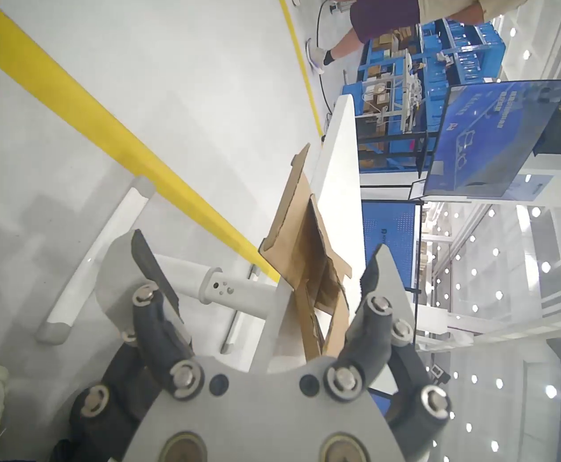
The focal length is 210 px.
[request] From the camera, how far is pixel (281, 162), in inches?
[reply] 56.9 inches
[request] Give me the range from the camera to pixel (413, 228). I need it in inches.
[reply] 139.3 inches
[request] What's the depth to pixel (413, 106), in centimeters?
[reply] 232.3 centimeters
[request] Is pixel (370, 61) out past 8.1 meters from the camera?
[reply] Nope
